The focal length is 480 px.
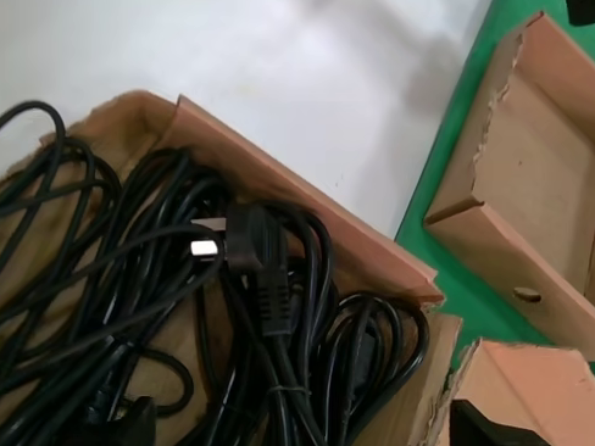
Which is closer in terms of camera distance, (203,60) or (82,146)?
(82,146)

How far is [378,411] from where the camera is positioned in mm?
259

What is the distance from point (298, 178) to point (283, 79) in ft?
0.425

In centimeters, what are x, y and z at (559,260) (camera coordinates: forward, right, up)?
(41.4, 22.6, -3.2)

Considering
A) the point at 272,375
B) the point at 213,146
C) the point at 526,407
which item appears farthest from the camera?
the point at 526,407

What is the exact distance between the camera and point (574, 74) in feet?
1.502

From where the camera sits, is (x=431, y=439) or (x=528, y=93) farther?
(x=528, y=93)

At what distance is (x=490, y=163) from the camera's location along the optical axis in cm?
41.2

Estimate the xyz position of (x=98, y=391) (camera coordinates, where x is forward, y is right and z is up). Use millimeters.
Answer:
(207, -88, -74)

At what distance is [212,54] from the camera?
33.3 cm

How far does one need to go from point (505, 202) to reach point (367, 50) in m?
0.175

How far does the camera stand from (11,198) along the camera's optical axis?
21.3cm

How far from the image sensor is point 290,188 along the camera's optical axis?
25.7 centimetres

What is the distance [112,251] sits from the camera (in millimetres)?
225

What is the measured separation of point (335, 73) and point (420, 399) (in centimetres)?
25.1

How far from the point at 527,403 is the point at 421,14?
363mm

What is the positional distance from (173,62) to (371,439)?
0.263 meters

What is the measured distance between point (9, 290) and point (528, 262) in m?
0.306

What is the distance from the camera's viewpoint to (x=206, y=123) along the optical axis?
0.815 ft

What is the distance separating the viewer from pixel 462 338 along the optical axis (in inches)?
13.01

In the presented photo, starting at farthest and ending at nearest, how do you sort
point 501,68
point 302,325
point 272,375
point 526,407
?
point 501,68 > point 526,407 > point 302,325 > point 272,375

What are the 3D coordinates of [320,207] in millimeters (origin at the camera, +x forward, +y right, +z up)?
(259, 12, 8)

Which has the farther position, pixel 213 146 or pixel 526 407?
pixel 526 407
